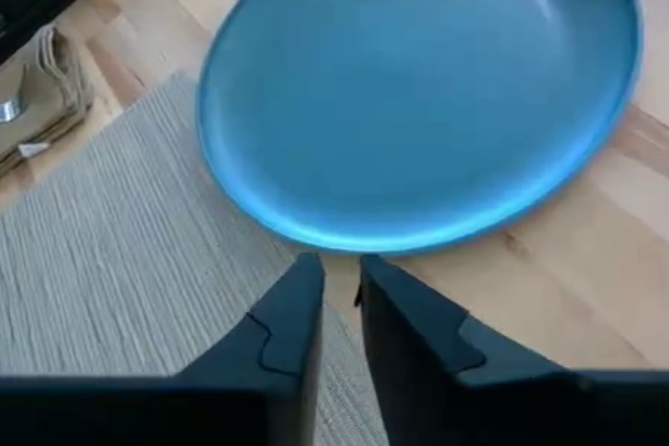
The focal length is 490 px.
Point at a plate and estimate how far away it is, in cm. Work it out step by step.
Position in the image: (414, 81)
Opposite edges: (198, 92), (631, 92)
Size in pixels = 631 - 198 = 433 px
Physical size ≈ 25.3 cm
Distance from the camera = focal length · physical size / size in pixels = 490 · 25.3 / 433 = 28.6 cm
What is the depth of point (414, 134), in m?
0.283
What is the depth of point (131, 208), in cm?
34.2
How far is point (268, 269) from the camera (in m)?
0.283
